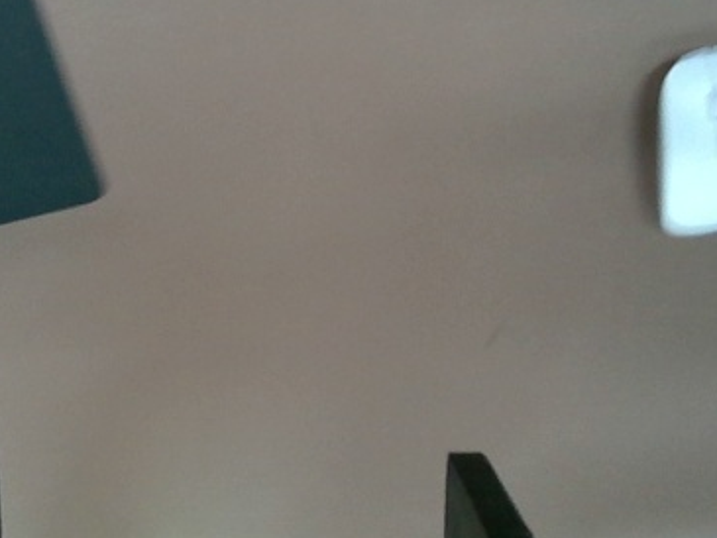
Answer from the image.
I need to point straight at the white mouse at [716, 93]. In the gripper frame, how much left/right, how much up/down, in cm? Right 26.2 cm, up 10.2 cm.
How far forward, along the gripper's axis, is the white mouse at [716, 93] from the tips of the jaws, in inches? 10.7 in.
